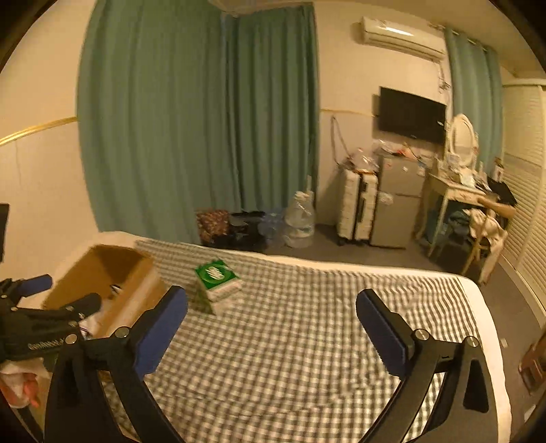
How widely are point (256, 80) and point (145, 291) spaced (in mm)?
2044

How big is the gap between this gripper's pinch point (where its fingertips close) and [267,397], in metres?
0.272

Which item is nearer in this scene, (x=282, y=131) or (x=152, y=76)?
(x=152, y=76)

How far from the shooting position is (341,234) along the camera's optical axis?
1697 millimetres

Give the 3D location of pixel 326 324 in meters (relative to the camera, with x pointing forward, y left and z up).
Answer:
(0.390, -0.111, -0.195)

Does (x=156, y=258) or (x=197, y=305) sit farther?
(x=156, y=258)

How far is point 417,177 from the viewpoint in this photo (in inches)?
52.46

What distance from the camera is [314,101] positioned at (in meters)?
1.614

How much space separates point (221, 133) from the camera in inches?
72.41

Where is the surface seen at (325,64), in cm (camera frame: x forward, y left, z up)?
(143.8, -48.0, 149.1)

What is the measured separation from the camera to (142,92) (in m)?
0.831

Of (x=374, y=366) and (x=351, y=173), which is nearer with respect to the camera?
(x=374, y=366)

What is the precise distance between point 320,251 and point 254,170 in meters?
1.064

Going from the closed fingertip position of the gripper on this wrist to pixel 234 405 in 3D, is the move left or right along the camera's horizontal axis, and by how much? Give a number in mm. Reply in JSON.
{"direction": "left", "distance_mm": 62}

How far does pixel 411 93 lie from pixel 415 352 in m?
2.079

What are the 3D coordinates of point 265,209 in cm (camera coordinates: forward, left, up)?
(226.1, 7.7, 20.8)

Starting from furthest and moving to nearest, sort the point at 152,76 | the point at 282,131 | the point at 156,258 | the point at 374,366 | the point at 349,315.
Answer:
the point at 282,131 > the point at 152,76 > the point at 156,258 > the point at 349,315 > the point at 374,366

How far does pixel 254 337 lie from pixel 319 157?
177.5 centimetres

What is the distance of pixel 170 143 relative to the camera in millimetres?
1178

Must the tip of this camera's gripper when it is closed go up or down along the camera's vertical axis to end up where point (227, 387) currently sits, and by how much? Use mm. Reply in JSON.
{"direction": "down", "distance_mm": 232}

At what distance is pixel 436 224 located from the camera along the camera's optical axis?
56.92 inches

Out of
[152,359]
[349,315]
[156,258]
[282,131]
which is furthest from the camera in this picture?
[282,131]

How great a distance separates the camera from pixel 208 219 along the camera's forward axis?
176.9 cm

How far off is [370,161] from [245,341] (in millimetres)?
1551

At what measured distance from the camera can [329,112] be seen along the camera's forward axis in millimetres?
1638

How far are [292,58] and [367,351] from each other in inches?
85.87

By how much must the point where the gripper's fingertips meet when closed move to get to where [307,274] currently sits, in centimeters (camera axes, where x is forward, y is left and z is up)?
(37.6, -8.4, -7.6)
